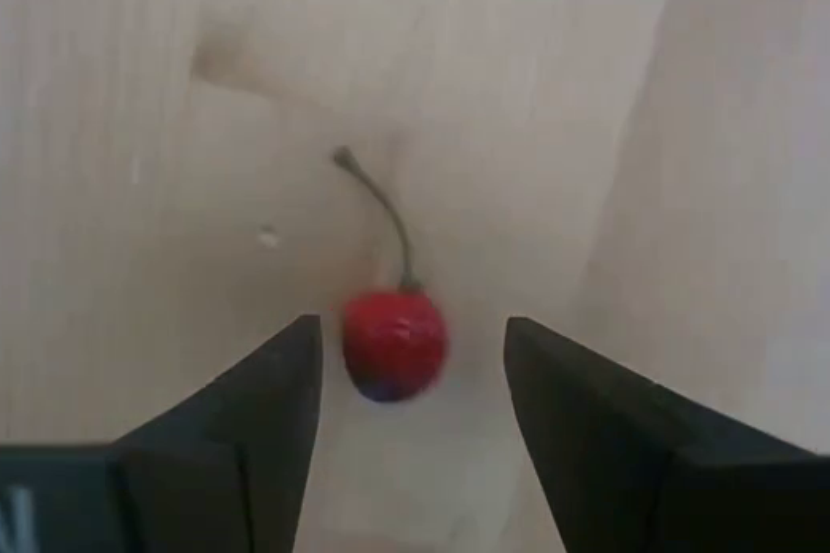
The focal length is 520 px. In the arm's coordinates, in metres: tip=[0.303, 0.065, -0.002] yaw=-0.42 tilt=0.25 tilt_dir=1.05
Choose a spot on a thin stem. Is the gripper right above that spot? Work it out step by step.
Thin stem: pixel (403, 246)
Where the gripper would land: (407, 351)
Gap right in the image ≈ -0.001 m
Gap up in the image ≈ 0.022 m
Image right, in the arm's axes = (cos(yaw), sin(yaw)) = (cos(-0.42), sin(-0.42)) = (0.913, -0.408)
Image up, in the arm's axes = (-sin(yaw), cos(yaw)) = (0.408, 0.913)
Move = gap right · image right + gap up · image up = -0.001 · (0.913, -0.408) + 0.022 · (0.408, 0.913) = (0.008, 0.020) m
Goal = tip + move = (0.303, 0.065) + (0.008, 0.020) = (0.311, 0.085) m
Length of the move = √(0.008² + 0.020²) = 0.022 m
Lined up (within 0.02 m)? 0.022 ≥ 0.02, so no
